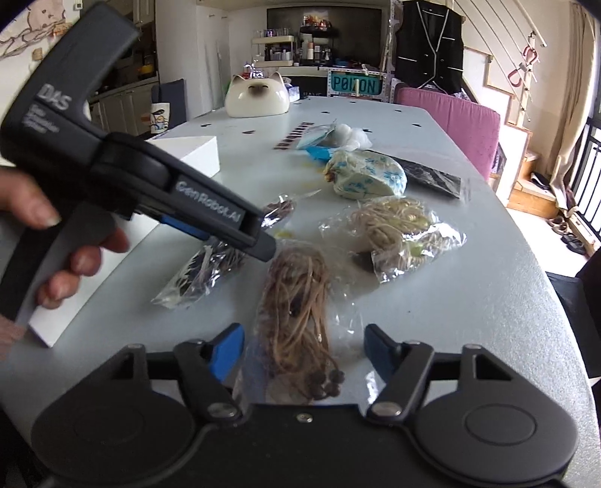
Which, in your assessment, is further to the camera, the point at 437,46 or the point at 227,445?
the point at 437,46

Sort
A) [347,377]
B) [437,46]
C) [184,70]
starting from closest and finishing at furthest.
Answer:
[347,377], [437,46], [184,70]

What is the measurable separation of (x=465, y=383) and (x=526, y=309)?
0.177m

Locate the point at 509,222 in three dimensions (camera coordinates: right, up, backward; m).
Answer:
(0.257, 0.047, -0.281)

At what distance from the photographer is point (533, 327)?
0.530 ft

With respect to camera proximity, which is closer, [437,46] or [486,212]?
[486,212]

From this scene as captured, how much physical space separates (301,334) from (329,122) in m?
0.579

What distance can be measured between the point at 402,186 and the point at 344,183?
0.067 meters

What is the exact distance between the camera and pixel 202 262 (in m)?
0.187

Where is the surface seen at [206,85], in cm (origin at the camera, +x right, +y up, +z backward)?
(-81.1, 143.1, -185.3)

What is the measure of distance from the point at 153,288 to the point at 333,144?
1.122ft

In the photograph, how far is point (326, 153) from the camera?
372mm

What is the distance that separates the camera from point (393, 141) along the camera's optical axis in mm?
497

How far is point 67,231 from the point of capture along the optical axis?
0.100 metres

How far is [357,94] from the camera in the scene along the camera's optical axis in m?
1.650

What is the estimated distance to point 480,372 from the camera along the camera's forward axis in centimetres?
7.8

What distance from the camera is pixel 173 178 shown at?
0.100 m

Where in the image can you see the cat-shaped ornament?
(257, 96)
